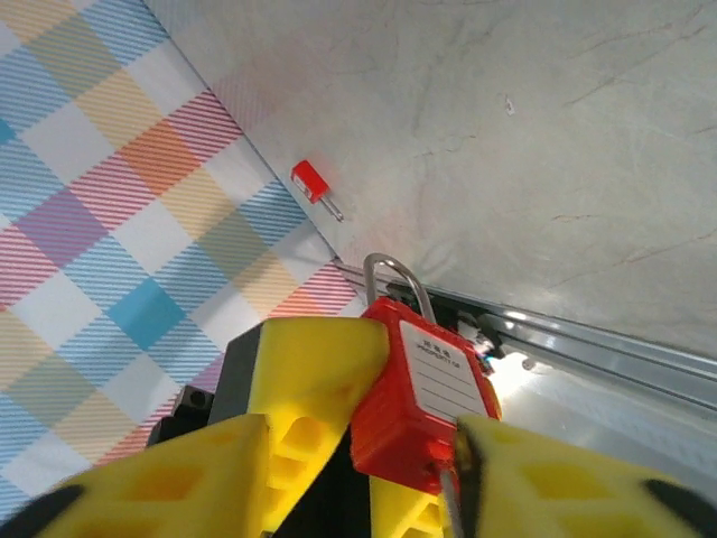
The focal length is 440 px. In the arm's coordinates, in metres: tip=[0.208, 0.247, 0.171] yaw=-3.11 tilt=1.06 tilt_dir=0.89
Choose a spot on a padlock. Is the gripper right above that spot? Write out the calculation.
Padlock: at (431, 383)
Going straight down, the gripper lands at: (390, 408)
Error right in the image ≈ 0.002 m
Error up in the image ≈ -0.013 m, ignoring height (the point only appears above the landing spot because of the viewpoint)
Image right, in the arm's axes = (cos(yaw), sin(yaw)) = (cos(-3.11), sin(-3.11)) = (-1.000, -0.032)
Image up, in the arm's axes = (-sin(yaw), cos(yaw)) = (0.032, -1.000)
Move = error right × image right + error up × image up = 0.002 × (-1.000, -0.032) + (-0.013) × (0.032, -1.000) = (-0.002, 0.013) m
New position = tip + move = (0.208, 0.247) + (-0.002, 0.013) = (0.206, 0.260) m
Length of the move = √((-0.002)² + 0.013²) = 0.013 m
Lined up (within 0.02 m)? 0.013 < 0.02, so yes
